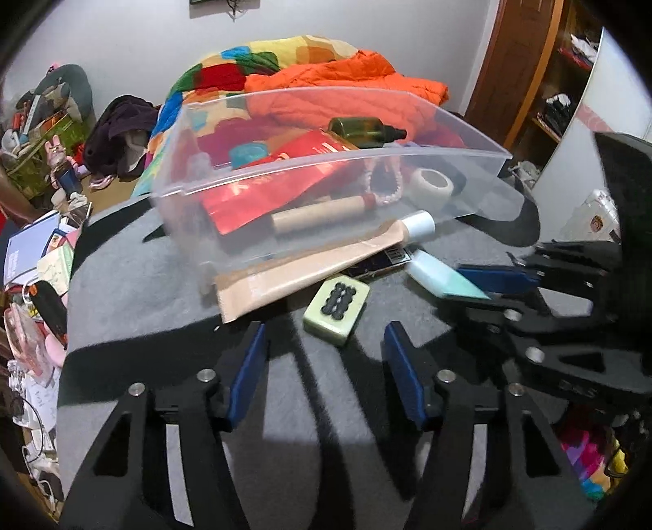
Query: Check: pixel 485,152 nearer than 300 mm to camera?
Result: Yes.
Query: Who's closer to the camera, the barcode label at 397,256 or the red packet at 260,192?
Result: The red packet.
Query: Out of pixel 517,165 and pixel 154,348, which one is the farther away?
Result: Pixel 517,165.
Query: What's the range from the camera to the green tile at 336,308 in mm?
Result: Around 127 mm.
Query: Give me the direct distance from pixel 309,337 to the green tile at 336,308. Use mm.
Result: Around 23 mm.
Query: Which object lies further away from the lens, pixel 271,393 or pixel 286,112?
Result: Pixel 286,112.
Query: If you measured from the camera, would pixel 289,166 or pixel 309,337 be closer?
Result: Pixel 289,166.
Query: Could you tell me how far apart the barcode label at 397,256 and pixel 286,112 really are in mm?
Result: Around 181 mm.
